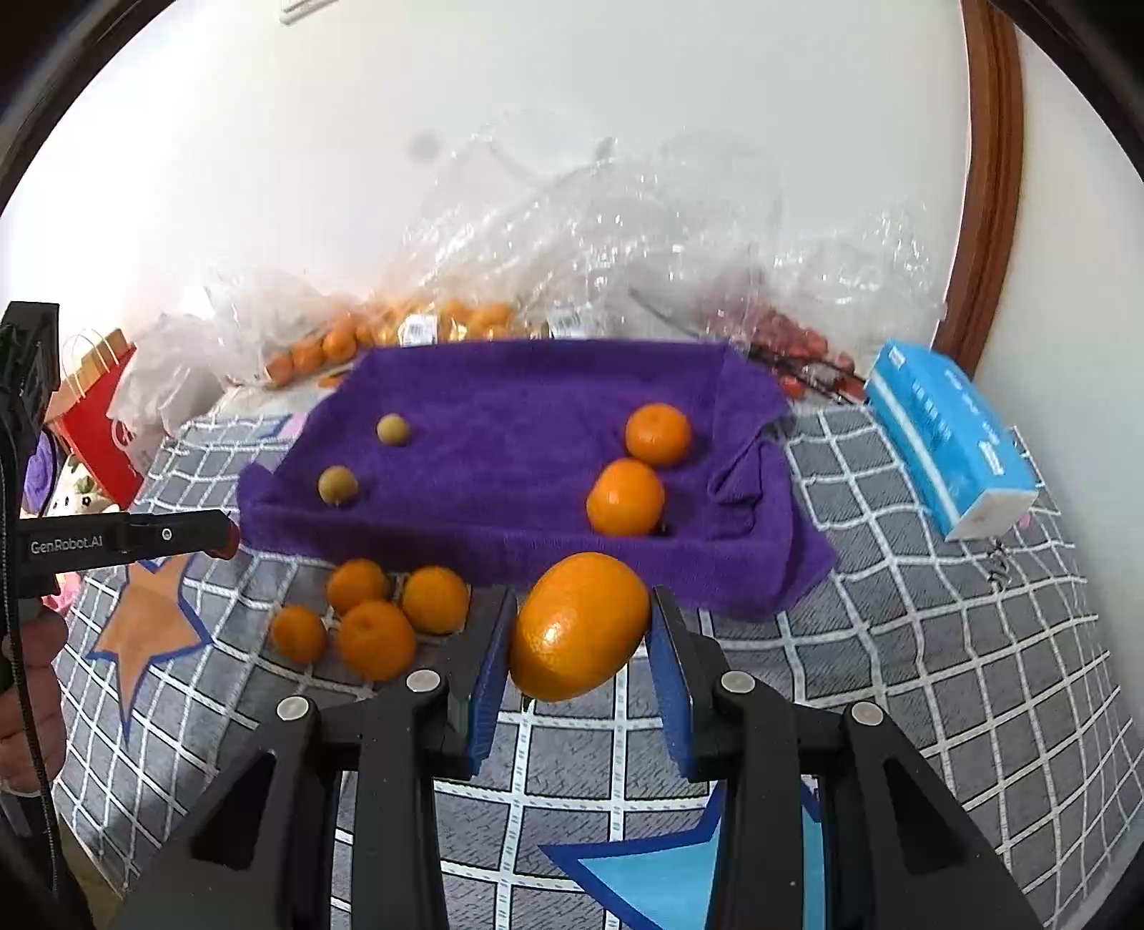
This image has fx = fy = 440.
Side to side, the width of the orange @ (581, 621) is about 3 cm.
The blue tissue pack lies at roughly 20 cm from the camera.
The distance separating the blue tissue pack @ (959, 466) and the purple towel @ (518, 428) is roughly 31 cm.
Of the orange @ (581, 621) and the purple towel @ (518, 428), the one with the larger depth is the purple towel.
